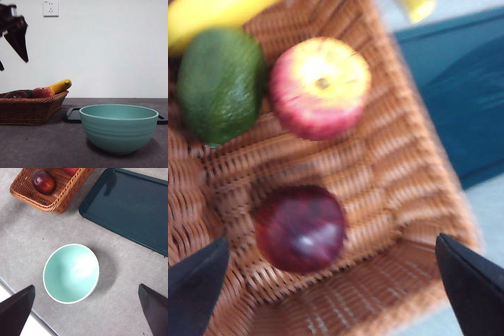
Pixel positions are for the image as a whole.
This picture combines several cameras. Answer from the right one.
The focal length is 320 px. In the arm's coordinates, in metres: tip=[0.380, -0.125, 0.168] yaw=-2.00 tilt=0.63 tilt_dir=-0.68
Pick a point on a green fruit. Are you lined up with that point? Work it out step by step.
Green fruit: at (220, 84)
Where the gripper would land if lowered straight down: (314, 246)
Offset right in the picture ≈ -0.062 m
Offset up in the picture ≈ 0.102 m
Picture right, in the arm's axes = (cos(yaw), sin(yaw)) = (cos(-2.00), sin(-2.00)) = (-0.416, -0.909)
Picture up, in the arm's axes = (-sin(yaw), cos(yaw)) = (0.909, -0.416)
Move = offset right * picture right + offset up * picture up = -0.062 * (-0.416, -0.909) + 0.102 * (0.909, -0.416) = (0.119, 0.014) m
Target = tip + move = (0.380, -0.125) + (0.119, 0.014) = (0.499, -0.111) m
Distance to move = sqrt(0.119^2 + 0.014^2) = 0.120 m
Lined up (within 0.02 m)? 0.120 >= 0.02, so no
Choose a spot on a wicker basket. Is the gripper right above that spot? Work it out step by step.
Wicker basket: at (398, 176)
Where the gripper would land if lowered straight down: (314, 246)
Offset right in the picture ≈ 0.071 m
Offset up in the picture ≈ 0.054 m
Picture right, in the arm's axes = (cos(yaw), sin(yaw)) = (cos(-2.00), sin(-2.00)) = (-0.416, -0.909)
Picture up, in the arm's axes = (-sin(yaw), cos(yaw)) = (0.909, -0.416)
Move = offset right * picture right + offset up * picture up = 0.071 * (-0.416, -0.909) + 0.054 * (0.909, -0.416) = (0.020, -0.087) m
Target = tip + move = (0.380, -0.125) + (0.020, -0.087) = (0.400, -0.212) m
Distance to move = sqrt(0.020^2 + (-0.087)^2) = 0.089 m
Lined up (within 0.02 m)? 0.089 >= 0.02, so no
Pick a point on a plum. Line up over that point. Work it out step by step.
Plum: at (302, 227)
Where the gripper would land if lowered straight down: (314, 246)
Offset right in the picture ≈ -0.008 m
Offset up in the picture ≈ 0.012 m
Picture right, in the arm's axes = (cos(yaw), sin(yaw)) = (cos(-2.00), sin(-2.00)) = (-0.416, -0.909)
Picture up, in the arm's axes = (-sin(yaw), cos(yaw)) = (0.909, -0.416)
Move = offset right * picture right + offset up * picture up = -0.008 * (-0.416, -0.909) + 0.012 * (0.909, -0.416) = (0.014, 0.002) m
Target = tip + move = (0.380, -0.125) + (0.014, 0.002) = (0.394, -0.123) m
Distance to move = sqrt(0.014^2 + 0.002^2) = 0.014 m
Lined up before the move (within 0.02 m)? 0.014 < 0.02, so yes
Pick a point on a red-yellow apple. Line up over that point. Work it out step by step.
Red-yellow apple: at (320, 87)
Where the gripper would land if lowered straight down: (314, 246)
Offset right in the picture ≈ 0.002 m
Offset up in the picture ≈ 0.102 m
Picture right, in the arm's axes = (cos(yaw), sin(yaw)) = (cos(-2.00), sin(-2.00)) = (-0.416, -0.909)
Picture up, in the arm's axes = (-sin(yaw), cos(yaw)) = (0.909, -0.416)
Move = offset right * picture right + offset up * picture up = 0.002 * (-0.416, -0.909) + 0.102 * (0.909, -0.416) = (0.092, -0.044) m
Target = tip + move = (0.380, -0.125) + (0.092, -0.044) = (0.472, -0.169) m
Distance to move = sqrt(0.092^2 + (-0.044)^2) = 0.102 m
Lined up before the move (within 0.02 m)? 0.102 >= 0.02, so no
